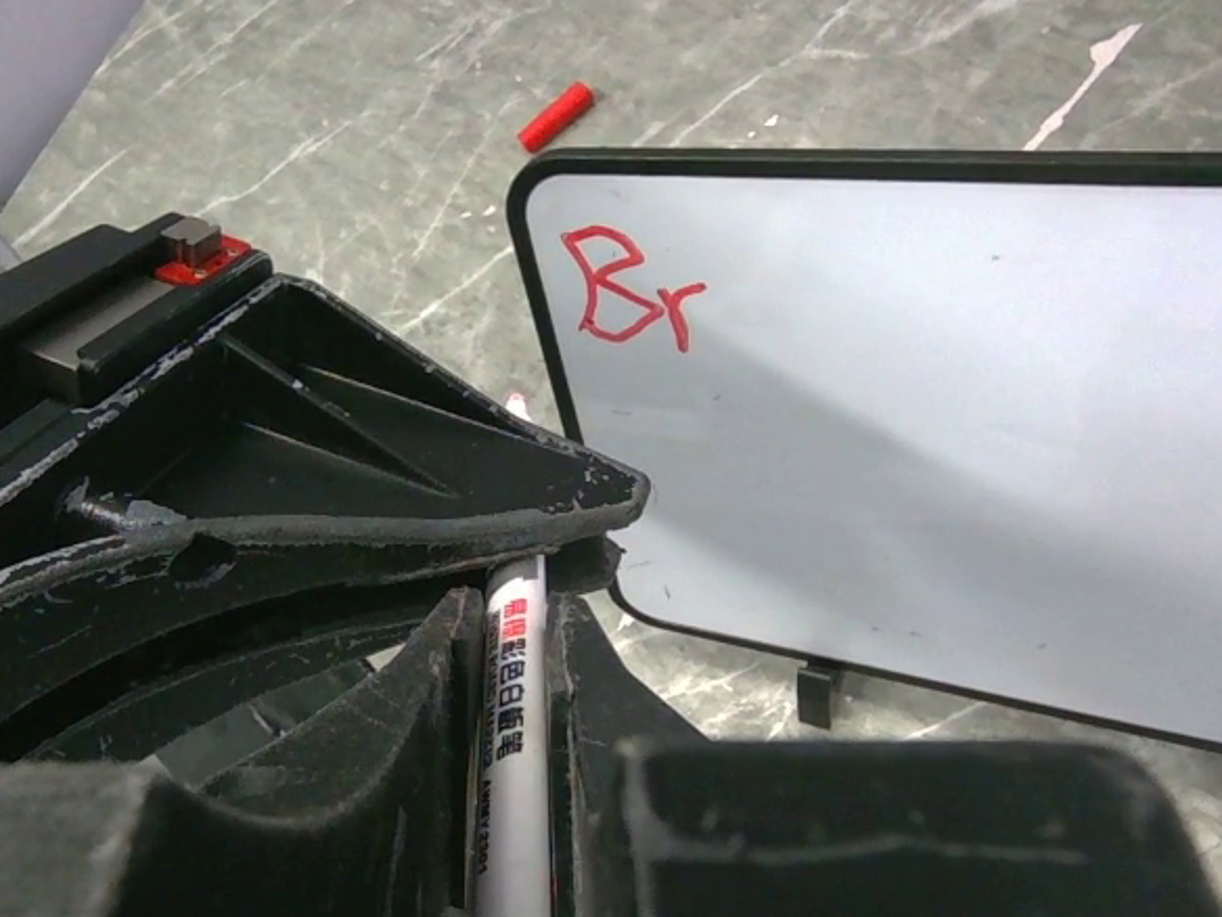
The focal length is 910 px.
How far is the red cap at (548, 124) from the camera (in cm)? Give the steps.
True span ~ 4.3 cm
Endpoints: (524, 146), (591, 89)
Span in the image = sqrt((591 - 524)**2 + (146 - 89)**2) = 88 px
Distance from the camera = focal length * true span / span in the image = 910 * 4.3 / 88 = 44.5 cm
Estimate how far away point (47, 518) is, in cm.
12.2
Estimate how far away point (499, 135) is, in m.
0.468
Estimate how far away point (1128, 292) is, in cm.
20.0
